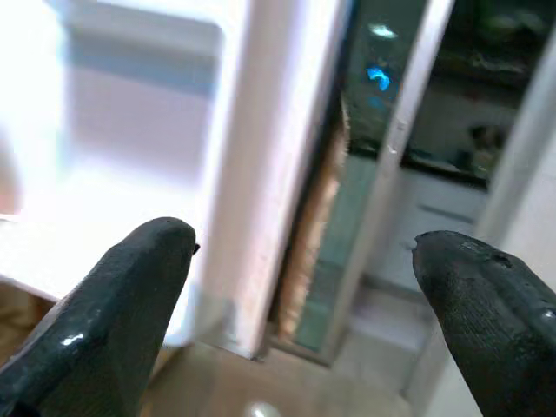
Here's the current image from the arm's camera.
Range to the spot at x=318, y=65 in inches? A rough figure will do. 9
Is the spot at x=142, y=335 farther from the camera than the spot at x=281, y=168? no
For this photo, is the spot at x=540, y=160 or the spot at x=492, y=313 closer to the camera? spot at x=492, y=313
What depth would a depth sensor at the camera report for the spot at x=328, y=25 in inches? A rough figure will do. 9
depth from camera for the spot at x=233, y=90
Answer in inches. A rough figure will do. 8
